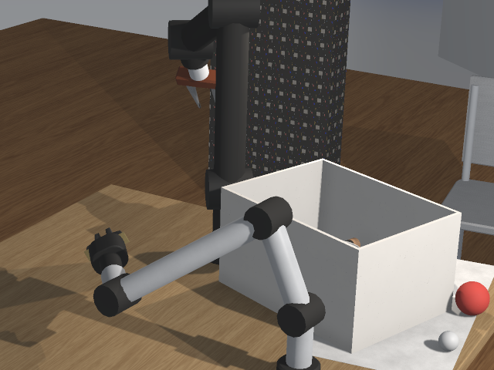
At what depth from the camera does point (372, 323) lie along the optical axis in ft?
7.251

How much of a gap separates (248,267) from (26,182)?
3.046 meters

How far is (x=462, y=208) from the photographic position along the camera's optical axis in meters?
3.882

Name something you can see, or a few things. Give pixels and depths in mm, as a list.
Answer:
- ball (448, 341): 2193 mm

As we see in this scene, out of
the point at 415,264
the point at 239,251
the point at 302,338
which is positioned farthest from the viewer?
the point at 239,251

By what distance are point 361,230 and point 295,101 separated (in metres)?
2.312

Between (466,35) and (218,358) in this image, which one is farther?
(466,35)

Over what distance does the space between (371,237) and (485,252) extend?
228.1 centimetres

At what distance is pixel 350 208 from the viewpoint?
2.534m

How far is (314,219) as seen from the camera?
2.611m

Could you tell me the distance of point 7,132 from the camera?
19.332 ft

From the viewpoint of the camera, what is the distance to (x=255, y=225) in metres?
2.014

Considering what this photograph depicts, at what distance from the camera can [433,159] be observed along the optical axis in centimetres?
570.1

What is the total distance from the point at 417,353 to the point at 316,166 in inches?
21.35

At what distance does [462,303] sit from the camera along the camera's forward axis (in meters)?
2.329

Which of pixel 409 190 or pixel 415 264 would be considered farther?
pixel 409 190

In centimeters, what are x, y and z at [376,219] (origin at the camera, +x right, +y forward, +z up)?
(28.2, 248.0, -7.5)

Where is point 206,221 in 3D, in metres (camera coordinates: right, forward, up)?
(-0.099, 2.780, -0.090)
